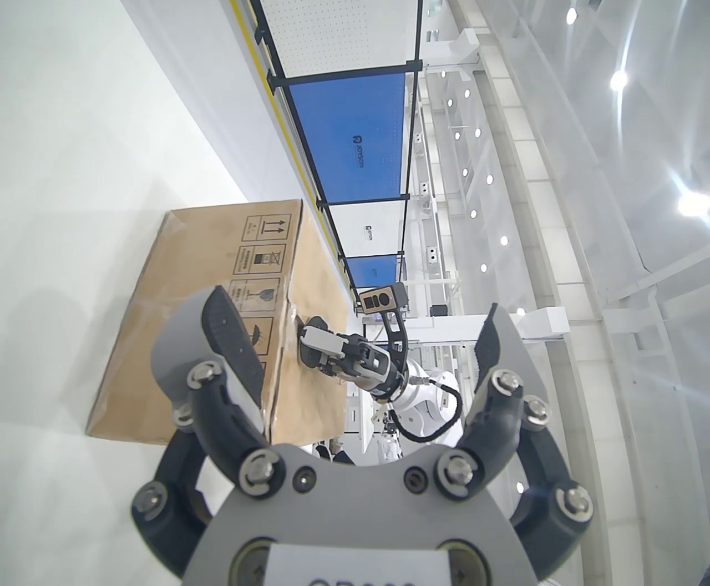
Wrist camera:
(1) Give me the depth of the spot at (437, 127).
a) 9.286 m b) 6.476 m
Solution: a
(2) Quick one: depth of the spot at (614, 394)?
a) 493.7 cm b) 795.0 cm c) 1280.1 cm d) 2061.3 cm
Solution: a
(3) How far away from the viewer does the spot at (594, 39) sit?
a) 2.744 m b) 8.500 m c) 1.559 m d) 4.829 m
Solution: d
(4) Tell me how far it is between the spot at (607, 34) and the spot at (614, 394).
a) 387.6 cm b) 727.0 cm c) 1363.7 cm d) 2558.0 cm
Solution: b
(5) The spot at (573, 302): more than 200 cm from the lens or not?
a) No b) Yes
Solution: b
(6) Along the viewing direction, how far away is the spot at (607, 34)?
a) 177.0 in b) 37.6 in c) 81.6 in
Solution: a
